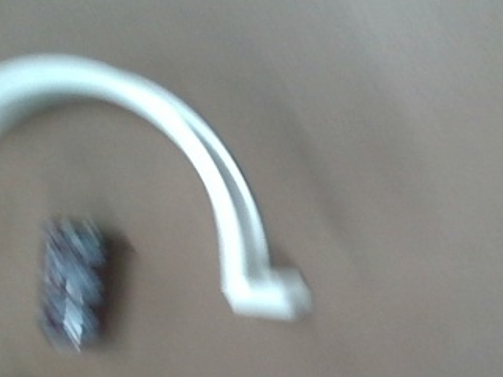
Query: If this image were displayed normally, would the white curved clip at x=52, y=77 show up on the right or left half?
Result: Left.
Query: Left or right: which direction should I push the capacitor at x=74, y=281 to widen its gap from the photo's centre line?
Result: Left.
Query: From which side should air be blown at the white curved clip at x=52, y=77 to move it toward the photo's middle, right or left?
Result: Left.
